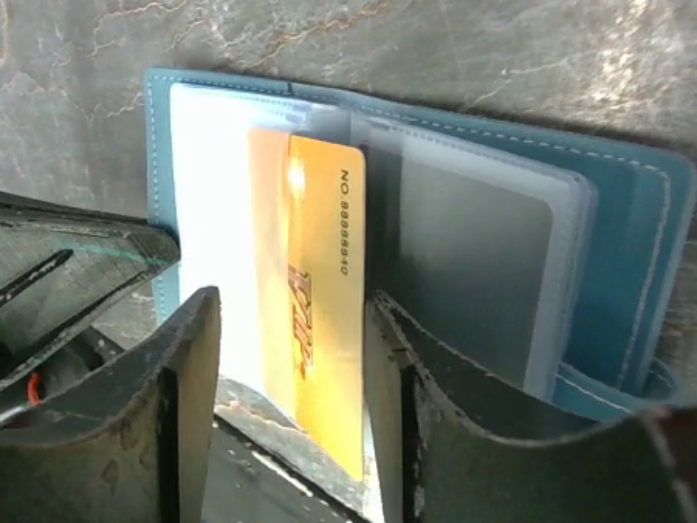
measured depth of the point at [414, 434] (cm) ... 9.1
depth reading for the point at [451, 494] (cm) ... 7.1
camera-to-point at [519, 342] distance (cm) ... 13.6
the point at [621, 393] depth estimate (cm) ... 12.5
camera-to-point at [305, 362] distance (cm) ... 16.9
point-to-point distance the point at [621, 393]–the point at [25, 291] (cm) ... 17.9
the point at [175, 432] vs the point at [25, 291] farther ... point at [25, 291]
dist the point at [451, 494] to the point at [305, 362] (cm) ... 10.0
